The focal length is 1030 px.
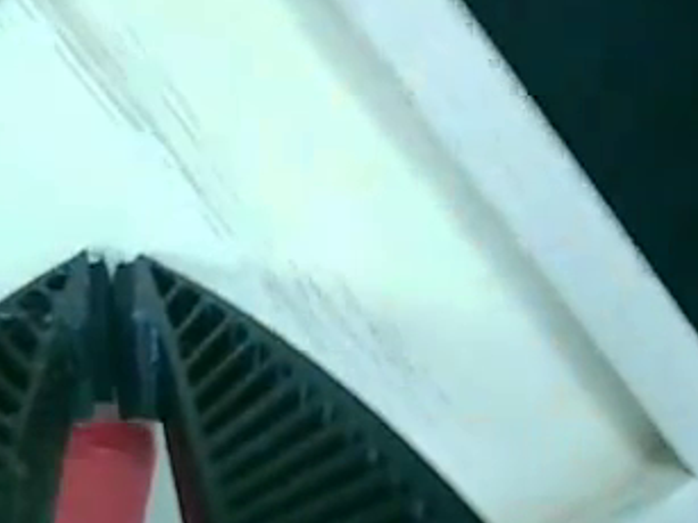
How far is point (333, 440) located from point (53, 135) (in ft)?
0.160

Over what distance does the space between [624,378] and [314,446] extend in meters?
0.060

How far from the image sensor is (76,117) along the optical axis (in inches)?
4.64

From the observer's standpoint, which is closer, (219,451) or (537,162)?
(219,451)

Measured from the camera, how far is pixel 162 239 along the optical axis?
0.416ft

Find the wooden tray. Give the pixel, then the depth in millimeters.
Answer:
(494,146), 129 millimeters

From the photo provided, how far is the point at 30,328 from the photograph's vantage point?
4.34 inches

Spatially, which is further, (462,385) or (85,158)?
(462,385)

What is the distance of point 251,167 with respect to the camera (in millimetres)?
125

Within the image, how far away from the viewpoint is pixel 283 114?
123mm

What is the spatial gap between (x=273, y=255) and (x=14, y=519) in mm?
50

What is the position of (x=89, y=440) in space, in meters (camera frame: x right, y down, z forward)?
(-0.033, 0.023, 0.132)

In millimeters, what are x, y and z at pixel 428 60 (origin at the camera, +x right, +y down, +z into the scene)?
(9, -24, 123)

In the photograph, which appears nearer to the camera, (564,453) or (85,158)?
(85,158)

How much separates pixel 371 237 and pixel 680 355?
44 mm

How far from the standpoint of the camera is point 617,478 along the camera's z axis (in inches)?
6.06

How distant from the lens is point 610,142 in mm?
131

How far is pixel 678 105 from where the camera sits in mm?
131
